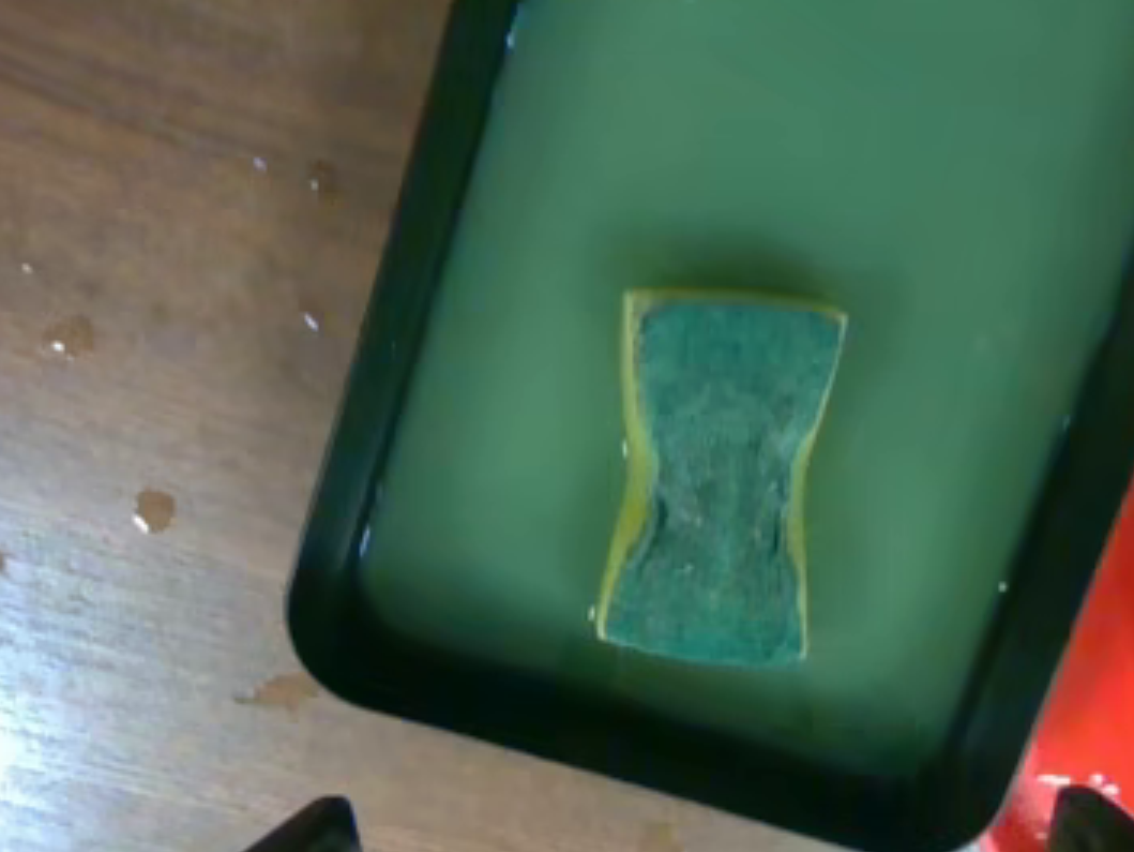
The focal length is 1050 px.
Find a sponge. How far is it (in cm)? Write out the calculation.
Pixel: (727, 352)
Edges: (705, 659), (736, 294)
Span in pixels = √((736 - 705)² + (659 - 294)²) = 366 px
Physical span ≈ 9.3 cm
Depth = focal length · physical span / span in pixels = 1050 · 9.3 / 366 = 26.7 cm
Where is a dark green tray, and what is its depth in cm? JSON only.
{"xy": [897, 815], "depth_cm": 29.0}
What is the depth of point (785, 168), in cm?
27.3
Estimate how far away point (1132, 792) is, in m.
0.308
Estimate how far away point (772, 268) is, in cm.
27.7
